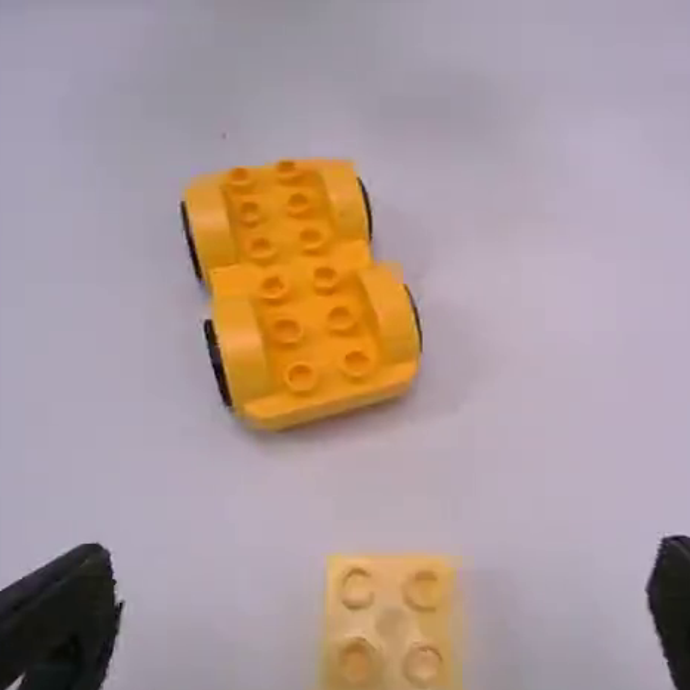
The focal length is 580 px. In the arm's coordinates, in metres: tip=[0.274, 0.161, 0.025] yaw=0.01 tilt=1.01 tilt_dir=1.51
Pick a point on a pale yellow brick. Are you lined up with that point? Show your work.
Pale yellow brick: pixel (393, 631)
Going straight down, the gripper lands at: (364, 618)
Offset right in the image ≈ 0.007 m
Offset up in the image ≈ -0.002 m
Image right, in the arm's axes = (cos(yaw), sin(yaw)) = (cos(0.01), sin(0.01)) = (1.000, 0.010)
Image up, in the arm's axes = (-sin(yaw), cos(yaw)) = (-0.010, 1.000)
Move = offset right × image right + offset up × image up = 0.007 × (1.000, 0.010) + (-0.002) × (-0.010, 1.000) = (0.007, -0.002) m
New position = tip + move = (0.274, 0.161) + (0.007, -0.002) = (0.281, 0.159) m
Length of the move = √(0.007² + (-0.002)²) = 0.007 m
Lined up (within 0.02 m)? 0.007 < 0.02, so yes
